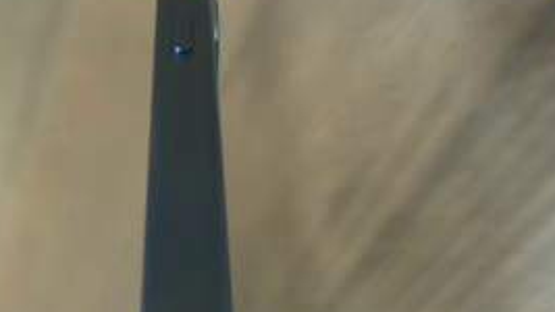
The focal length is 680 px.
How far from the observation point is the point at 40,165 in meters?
0.538

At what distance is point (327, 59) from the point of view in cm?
29.8

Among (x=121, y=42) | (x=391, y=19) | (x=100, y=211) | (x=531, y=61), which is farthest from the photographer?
(x=100, y=211)

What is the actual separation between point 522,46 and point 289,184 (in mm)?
130

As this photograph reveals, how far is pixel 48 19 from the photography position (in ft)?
1.585

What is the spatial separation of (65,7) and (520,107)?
332 mm

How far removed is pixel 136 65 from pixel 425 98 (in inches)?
7.99

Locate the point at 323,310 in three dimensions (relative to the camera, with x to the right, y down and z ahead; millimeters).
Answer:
(21, 75, 327)

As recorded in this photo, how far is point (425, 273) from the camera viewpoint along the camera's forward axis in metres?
0.281

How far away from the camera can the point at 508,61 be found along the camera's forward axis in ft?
0.791

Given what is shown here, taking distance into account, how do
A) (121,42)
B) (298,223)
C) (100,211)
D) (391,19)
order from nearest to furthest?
1. (391,19)
2. (298,223)
3. (121,42)
4. (100,211)

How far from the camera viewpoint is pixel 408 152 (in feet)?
0.909

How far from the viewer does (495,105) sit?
247 millimetres

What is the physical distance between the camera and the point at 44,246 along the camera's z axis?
1.841 ft

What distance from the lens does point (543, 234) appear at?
0.795ft

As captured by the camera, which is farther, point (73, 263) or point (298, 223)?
point (73, 263)

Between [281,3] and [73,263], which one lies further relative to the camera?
[73,263]

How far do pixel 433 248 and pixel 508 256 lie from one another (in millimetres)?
31

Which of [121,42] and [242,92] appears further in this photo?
[121,42]

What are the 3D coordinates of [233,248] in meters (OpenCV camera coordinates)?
(-0.025, 0.051, 0.369)

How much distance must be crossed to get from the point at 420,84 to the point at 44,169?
0.363 metres

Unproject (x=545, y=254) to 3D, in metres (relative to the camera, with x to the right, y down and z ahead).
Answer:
(0.092, 0.034, 0.243)

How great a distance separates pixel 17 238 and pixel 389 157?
1.430ft
